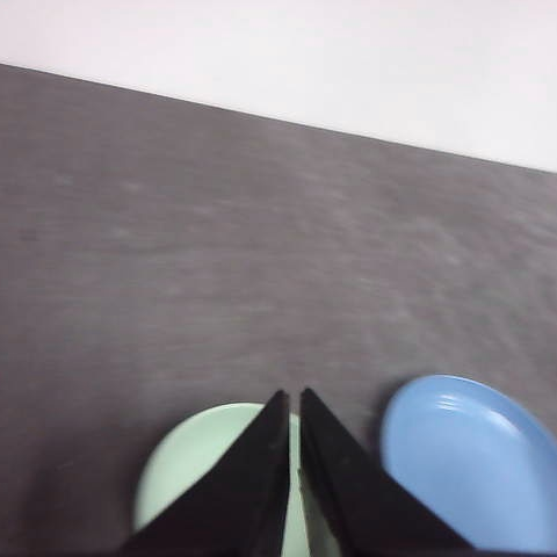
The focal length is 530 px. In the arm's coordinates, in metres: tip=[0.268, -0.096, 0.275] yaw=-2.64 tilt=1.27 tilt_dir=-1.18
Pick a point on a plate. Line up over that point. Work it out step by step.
Plate: at (485, 471)
Going straight down, the gripper lands: below the picture
Gap right in the picture: about 0.267 m
Gap up in the picture: about 0.179 m
Picture right, in the arm's axes = (cos(yaw), sin(yaw)) = (cos(-2.64), sin(-2.64)) = (-0.877, -0.481)
Picture up, in the arm's axes = (-sin(yaw), cos(yaw)) = (0.481, -0.877)
Move = gap right * picture right + gap up * picture up = 0.267 * (-0.877, -0.481) + 0.179 * (0.481, -0.877) = (-0.148, -0.285) m
Target = tip + move = (0.268, -0.096) + (-0.148, -0.285) = (0.120, -0.381) m
Distance to move = sqrt((-0.148)^2 + (-0.285)^2) = 0.321 m
Lined up before moving (within 0.02 m)? 0.321 >= 0.02, so no
